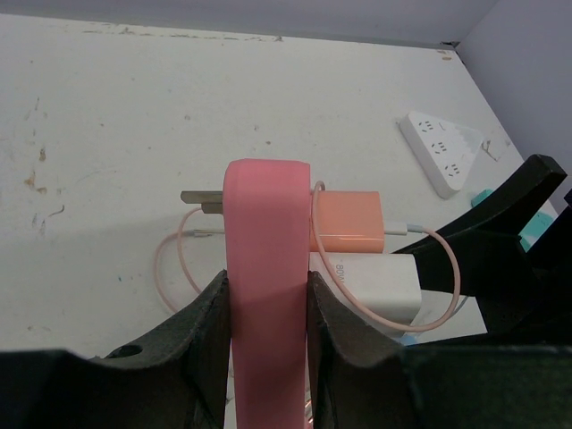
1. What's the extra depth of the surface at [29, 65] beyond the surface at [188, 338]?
12.2in
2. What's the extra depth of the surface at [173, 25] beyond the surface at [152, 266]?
6.2in
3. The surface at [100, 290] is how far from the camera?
12.6in
